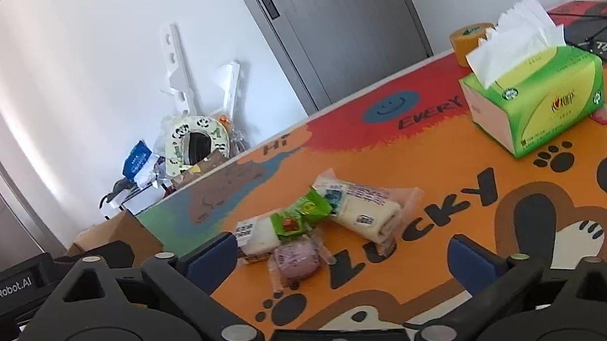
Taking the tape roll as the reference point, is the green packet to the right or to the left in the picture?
left

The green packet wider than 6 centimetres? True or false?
false

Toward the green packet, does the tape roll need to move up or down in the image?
down

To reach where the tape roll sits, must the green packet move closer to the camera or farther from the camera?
farther

